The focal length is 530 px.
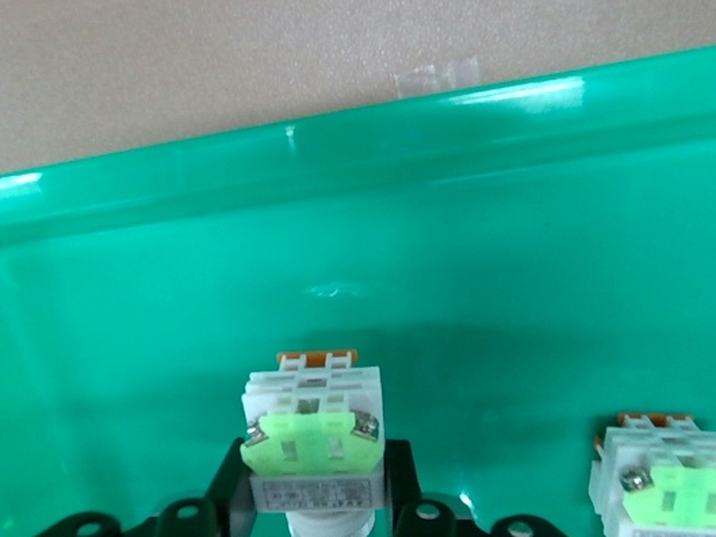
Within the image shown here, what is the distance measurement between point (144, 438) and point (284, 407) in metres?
0.096

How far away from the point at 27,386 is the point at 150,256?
74 mm

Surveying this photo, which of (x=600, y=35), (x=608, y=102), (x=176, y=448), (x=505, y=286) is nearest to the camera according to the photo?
(x=608, y=102)

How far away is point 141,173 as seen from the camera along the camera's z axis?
13.4cm

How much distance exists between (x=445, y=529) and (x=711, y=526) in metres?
0.096

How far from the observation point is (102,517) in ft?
0.363

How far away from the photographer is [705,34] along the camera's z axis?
139mm

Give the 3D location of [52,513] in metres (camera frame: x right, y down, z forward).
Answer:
(-0.118, 0.095, 0.199)

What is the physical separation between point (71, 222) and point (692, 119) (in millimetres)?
182

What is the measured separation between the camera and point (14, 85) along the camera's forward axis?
6.43 inches

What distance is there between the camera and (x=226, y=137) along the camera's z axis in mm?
129

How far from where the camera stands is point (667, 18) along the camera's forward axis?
13.8cm

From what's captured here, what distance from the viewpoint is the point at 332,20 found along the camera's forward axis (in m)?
0.147

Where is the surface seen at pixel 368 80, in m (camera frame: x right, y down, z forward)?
(0.003, -0.054, 0.152)

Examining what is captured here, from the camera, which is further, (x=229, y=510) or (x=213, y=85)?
(x=213, y=85)

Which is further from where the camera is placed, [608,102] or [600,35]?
[600,35]

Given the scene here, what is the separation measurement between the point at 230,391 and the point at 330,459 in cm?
6.5

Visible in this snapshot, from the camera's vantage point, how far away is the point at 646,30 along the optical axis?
0.459 ft

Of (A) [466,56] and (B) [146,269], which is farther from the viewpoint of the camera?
(B) [146,269]

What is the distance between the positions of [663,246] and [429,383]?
0.083m

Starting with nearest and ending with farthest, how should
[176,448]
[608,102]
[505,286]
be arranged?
[608,102], [505,286], [176,448]

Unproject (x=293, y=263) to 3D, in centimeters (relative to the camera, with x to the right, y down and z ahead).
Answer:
(-2.1, -0.2, 16.9)

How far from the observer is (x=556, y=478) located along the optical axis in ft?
0.604
